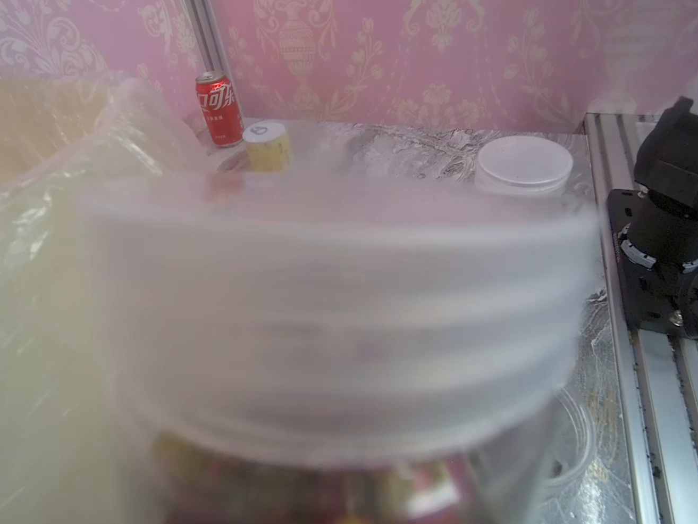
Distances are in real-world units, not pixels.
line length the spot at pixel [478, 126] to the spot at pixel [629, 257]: 0.389 metres
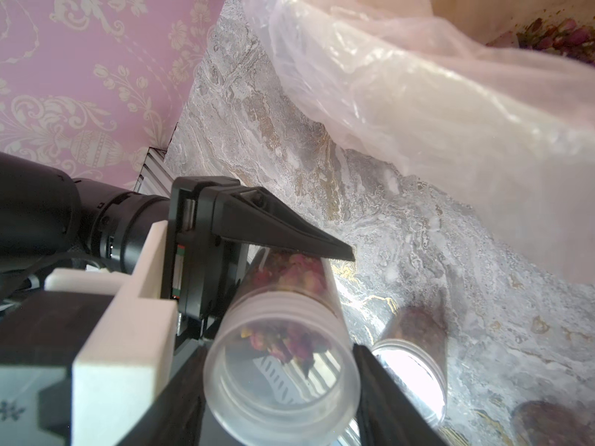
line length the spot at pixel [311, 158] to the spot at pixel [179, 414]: 0.356 metres
